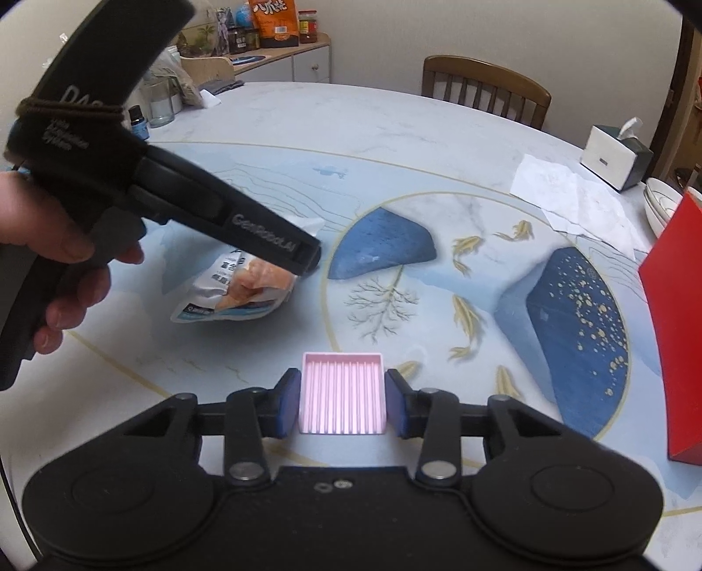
the pink ridged tray seen at (x=342, y=398) distance from viewpoint ... 0.148 m
the table seen at (x=395, y=132) depth (from camera) ... 0.383 m
closer to camera (the point at (x=411, y=366) vs the point at (x=320, y=267)) ... the point at (x=411, y=366)
